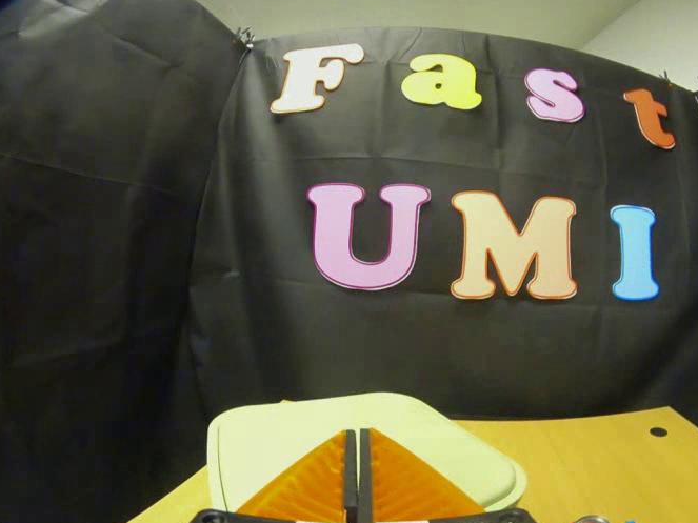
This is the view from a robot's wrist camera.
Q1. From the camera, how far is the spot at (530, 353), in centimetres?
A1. 70.0 centimetres.

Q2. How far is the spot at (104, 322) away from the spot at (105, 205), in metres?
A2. 0.265 metres.

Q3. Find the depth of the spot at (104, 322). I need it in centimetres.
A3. 53.6 centimetres.

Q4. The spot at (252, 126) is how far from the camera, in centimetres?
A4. 84.4 centimetres.

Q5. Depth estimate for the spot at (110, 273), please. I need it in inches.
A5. 21.8 inches.

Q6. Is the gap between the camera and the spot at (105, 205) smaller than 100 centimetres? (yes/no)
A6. Yes.

